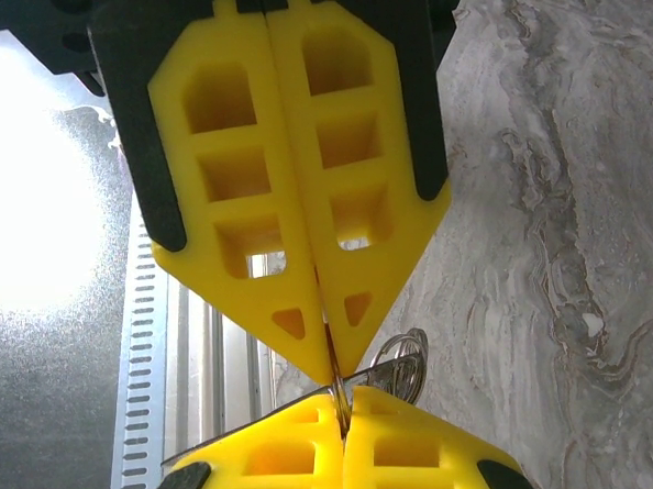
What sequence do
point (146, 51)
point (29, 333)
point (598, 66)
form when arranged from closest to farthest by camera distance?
point (146, 51) < point (29, 333) < point (598, 66)

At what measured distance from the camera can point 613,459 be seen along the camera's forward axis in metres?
0.33

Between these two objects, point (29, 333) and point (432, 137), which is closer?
point (432, 137)

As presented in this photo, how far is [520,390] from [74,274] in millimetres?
416

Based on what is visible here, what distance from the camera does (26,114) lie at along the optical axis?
0.48 meters

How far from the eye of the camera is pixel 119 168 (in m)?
0.45

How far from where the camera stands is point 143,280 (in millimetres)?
402

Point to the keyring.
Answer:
(411, 344)

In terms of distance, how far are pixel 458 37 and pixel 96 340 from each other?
527 mm

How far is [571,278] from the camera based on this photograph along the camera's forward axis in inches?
15.71

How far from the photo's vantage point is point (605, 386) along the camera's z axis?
0.36 m

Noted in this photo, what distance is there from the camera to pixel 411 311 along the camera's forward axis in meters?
0.39

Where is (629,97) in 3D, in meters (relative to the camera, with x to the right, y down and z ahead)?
(0.356, -0.173, 0.493)

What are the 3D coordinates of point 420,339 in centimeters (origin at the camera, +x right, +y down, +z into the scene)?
(8.2, 8.3, 37.2)

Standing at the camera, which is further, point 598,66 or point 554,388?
point 598,66

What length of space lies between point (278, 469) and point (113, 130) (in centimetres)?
48.6

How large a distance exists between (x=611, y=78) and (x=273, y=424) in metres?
0.60

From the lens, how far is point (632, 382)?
14.11 inches
